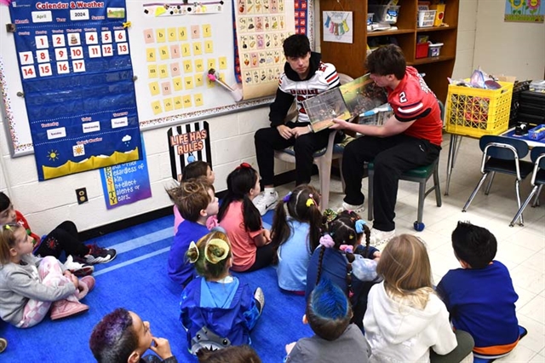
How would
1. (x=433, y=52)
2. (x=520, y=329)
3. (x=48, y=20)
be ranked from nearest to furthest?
(x=520, y=329) < (x=48, y=20) < (x=433, y=52)

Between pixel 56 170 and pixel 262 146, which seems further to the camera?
pixel 262 146

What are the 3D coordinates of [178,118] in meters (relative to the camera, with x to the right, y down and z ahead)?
(-0.71, -0.47, 3.72)

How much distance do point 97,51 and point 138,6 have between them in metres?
0.42

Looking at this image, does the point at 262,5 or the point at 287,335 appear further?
the point at 262,5

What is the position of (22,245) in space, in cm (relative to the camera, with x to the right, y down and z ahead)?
(-129, 33, 255)

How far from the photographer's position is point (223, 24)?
3748 millimetres

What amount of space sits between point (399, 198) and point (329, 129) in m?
0.91

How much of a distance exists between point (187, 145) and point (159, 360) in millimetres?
2163

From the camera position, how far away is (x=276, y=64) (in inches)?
162

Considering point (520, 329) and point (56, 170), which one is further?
point (56, 170)

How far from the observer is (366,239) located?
2393 millimetres

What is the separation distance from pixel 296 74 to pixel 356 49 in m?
0.59

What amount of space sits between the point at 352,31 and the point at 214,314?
2685 mm

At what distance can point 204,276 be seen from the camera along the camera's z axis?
2252 mm

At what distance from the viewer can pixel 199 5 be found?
359cm

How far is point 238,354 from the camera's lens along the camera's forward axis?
1.48m

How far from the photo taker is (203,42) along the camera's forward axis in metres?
3.68

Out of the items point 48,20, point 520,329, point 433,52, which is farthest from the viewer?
point 433,52

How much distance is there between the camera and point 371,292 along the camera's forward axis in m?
2.01

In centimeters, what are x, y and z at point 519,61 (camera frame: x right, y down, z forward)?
(260, -126, 522)

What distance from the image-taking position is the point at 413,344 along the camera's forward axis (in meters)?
1.92

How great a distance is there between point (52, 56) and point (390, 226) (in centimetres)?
245
